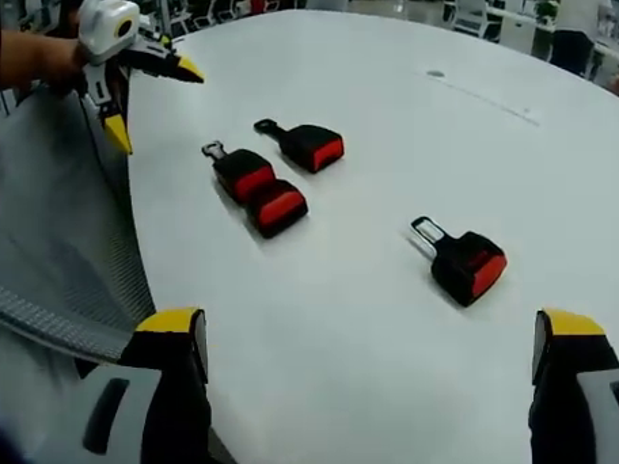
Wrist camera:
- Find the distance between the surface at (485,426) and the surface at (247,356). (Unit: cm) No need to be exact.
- ~18 centimeters
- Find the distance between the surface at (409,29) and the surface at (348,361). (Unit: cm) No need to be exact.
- ~122 centimeters
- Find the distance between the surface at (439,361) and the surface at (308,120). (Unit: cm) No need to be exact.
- ~40 centimeters
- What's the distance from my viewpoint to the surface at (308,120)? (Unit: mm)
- 445 millimeters from the camera.
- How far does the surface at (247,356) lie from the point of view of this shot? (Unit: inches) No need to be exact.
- It's roughly 8 inches from the lens.
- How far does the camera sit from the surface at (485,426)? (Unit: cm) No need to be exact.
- Its depth is about 14 centimeters.
